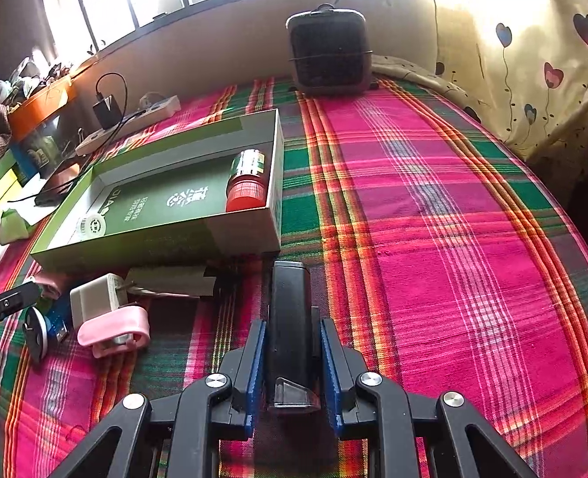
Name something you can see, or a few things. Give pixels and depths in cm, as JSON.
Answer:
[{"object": "pink clip", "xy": [116, 328], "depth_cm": 12.2}, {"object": "green box", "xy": [149, 241], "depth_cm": 15.9}, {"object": "white charger", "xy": [94, 301], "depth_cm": 13.4}, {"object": "red-capped bottle", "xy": [247, 179], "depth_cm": 17.6}, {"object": "dark small heater", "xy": [329, 55], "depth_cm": 31.5}]

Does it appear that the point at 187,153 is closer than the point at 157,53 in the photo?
Yes

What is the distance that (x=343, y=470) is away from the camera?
0.266 feet

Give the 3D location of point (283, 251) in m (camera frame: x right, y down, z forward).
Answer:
(-0.007, 0.008, 0.168)

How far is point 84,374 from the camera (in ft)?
0.404

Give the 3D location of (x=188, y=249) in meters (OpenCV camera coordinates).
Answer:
(-0.067, 0.006, 0.165)

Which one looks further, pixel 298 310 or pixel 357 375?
pixel 298 310

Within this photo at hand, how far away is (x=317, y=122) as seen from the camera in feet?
0.967

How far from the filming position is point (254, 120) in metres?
0.249

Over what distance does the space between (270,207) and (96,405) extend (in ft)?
0.529

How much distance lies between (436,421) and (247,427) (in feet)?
0.177

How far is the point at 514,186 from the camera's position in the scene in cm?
18.0

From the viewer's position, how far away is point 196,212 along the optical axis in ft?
0.685

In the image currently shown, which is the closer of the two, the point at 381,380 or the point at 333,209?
the point at 381,380

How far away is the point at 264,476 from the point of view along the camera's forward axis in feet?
0.273

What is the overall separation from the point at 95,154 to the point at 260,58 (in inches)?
15.53

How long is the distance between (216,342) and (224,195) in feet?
0.409

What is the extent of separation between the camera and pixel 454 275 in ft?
0.448
